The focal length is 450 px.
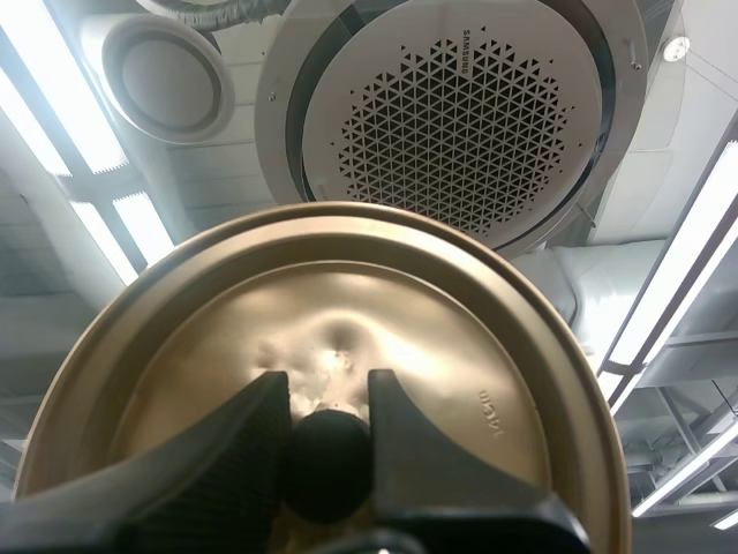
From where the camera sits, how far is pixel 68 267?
2.086 meters

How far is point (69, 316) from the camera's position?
219.1 cm

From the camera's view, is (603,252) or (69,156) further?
(603,252)

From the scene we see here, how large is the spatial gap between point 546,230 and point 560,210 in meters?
0.069

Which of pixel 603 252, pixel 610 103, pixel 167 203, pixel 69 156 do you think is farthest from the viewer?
pixel 603 252

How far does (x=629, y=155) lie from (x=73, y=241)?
218.0 centimetres

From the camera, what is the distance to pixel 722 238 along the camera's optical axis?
1166 millimetres

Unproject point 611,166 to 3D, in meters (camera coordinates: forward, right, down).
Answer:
(1.148, 0.604, -0.281)

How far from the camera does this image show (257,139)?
1.093 m

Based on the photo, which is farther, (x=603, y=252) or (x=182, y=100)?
(x=603, y=252)

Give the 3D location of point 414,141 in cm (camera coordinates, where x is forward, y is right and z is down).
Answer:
(106.7, 8.9, -32.0)

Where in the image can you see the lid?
[473, 345]

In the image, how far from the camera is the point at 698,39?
4.019 feet

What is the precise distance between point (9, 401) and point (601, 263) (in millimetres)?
2804

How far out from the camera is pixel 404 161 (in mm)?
1106

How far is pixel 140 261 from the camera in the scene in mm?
1503

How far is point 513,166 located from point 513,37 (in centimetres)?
30.8

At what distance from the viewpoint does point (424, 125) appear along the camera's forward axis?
1037 mm
